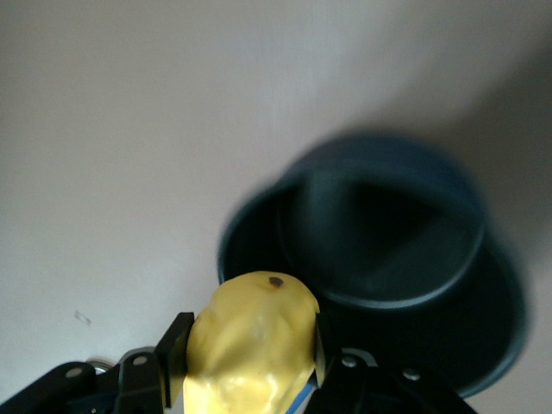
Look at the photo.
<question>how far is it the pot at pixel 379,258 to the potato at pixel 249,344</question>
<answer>That's roughly 14.5 cm.</answer>
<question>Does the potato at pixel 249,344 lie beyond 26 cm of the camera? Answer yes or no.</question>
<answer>no</answer>
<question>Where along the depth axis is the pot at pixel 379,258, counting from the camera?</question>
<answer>Its depth is about 24.4 cm.</answer>
